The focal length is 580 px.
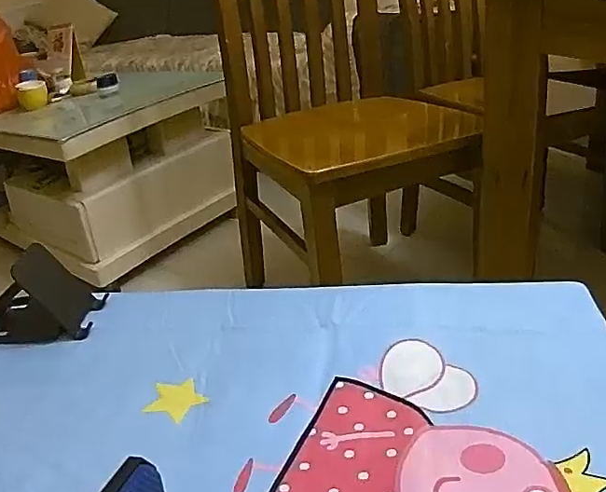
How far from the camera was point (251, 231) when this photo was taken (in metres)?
1.35

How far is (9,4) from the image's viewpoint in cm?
304.3

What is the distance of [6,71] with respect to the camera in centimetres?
177.0

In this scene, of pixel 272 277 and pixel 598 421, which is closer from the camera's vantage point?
pixel 598 421

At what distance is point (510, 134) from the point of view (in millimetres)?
894

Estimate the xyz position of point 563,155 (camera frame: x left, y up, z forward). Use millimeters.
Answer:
(-995, 370, 2043)

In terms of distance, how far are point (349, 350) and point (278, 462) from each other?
0.12 meters

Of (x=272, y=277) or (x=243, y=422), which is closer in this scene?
(x=243, y=422)

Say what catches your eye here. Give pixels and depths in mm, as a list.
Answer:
- tablecloth (235, 443): 380 mm

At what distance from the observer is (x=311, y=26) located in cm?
123.3

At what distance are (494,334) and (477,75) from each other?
1245 millimetres

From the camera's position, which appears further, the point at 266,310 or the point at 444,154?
the point at 444,154

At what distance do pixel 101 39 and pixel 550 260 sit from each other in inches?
116.97

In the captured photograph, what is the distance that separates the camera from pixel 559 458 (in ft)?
1.08

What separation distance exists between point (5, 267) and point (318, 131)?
50.26 inches

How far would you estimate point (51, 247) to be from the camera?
1568 millimetres

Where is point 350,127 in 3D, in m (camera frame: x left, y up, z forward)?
(-0.089, 0.234, 1.112)

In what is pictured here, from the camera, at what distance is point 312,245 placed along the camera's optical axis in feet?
3.16
